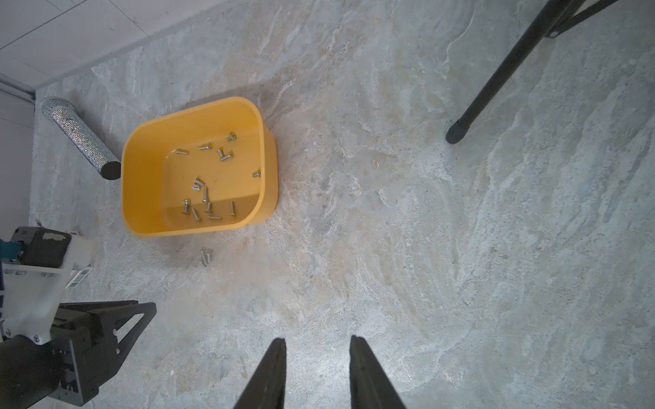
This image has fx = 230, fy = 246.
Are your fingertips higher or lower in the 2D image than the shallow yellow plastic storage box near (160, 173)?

lower

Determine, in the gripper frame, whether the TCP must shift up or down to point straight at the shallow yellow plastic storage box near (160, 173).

down

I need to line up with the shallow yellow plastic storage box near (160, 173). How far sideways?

left 28.8 centimeters

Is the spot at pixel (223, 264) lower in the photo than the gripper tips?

no

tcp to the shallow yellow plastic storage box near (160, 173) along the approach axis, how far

approximately 34.0 centimeters

